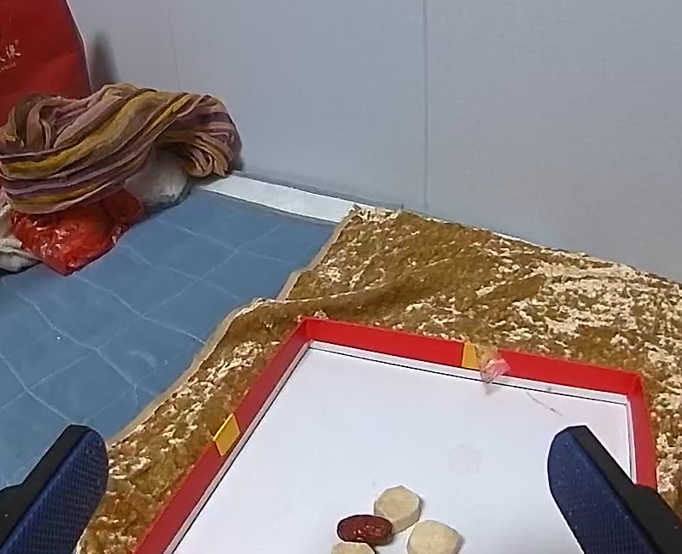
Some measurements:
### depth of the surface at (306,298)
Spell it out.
forty-six centimetres

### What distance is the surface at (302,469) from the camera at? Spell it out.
thirty-one centimetres

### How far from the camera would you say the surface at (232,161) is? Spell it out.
seventy-one centimetres

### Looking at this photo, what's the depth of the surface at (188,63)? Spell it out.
sixty-seven centimetres

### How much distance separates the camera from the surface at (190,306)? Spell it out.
forty-seven centimetres

